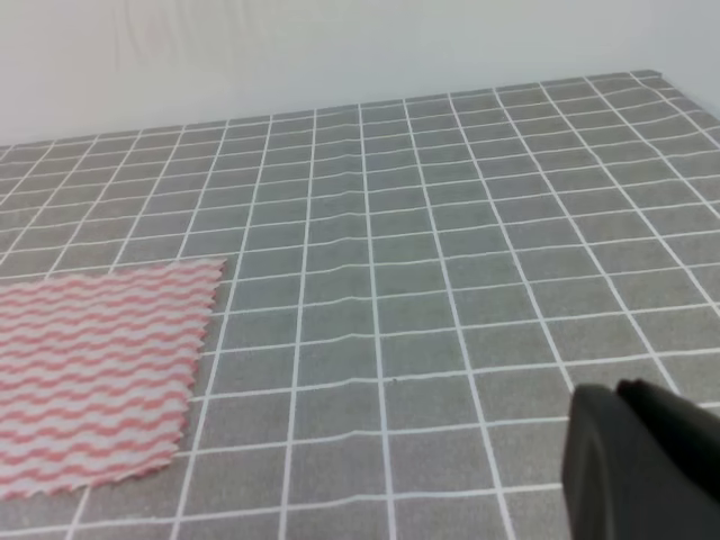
Operator: Tell me the distance from the viewpoint to the spot at (329, 100). Roughly is fine. Use a full sentence.
Robot: From where the picture was taken, the spot at (329, 100) is about 30 inches away.
Operator: Which one is deeper in the image, the spot at (675, 154) or the spot at (420, 42)? Use a full sentence.
Robot: Seen from the camera, of the spot at (420, 42) and the spot at (675, 154) the further one is the spot at (420, 42).
Operator: Determine whether the spot at (356, 458) is positioned at a distance of less than 31 inches from the camera. Yes or no?
Robot: Yes
Operator: Is the spot at (181, 159) or the spot at (231, 230) the nearer one? Use a full sentence.
Robot: Of the spot at (181, 159) and the spot at (231, 230), the lower depth value goes to the spot at (231, 230).
Operator: Tell me how far into the scene the spot at (183, 151) sits, measured from the camera. Roughly is fine. Use a full sentence.
Robot: The range from the camera to the spot at (183, 151) is 27 inches.
